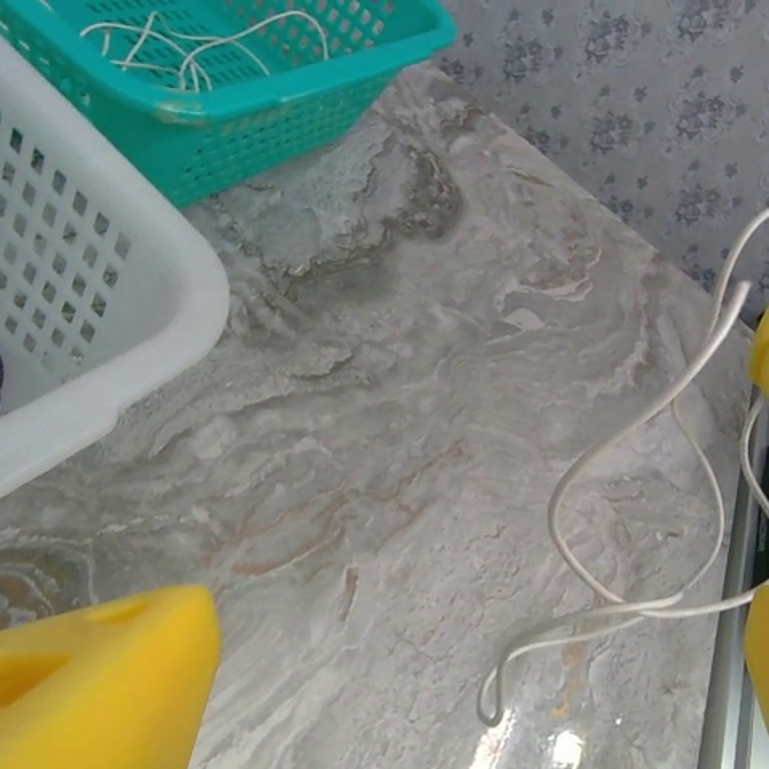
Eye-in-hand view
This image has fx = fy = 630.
### Relative to the gripper, how far over to the left or right is the white basket at (100, 292) (cm)?
13.3 centimetres left

### what correction lines the end effector up with the green basket at (196, 143)? horizontal and vertical
Answer in cm.
12.7 centimetres left, 4.9 centimetres up

### tcp to the white basket at (100, 292) along the approach axis, how far
Answer in cm.
14.1 centimetres

### Project the fingertip-to-green basket at (196, 143) vector onto the approach axis: how long is it (cm)?
22.8 centimetres

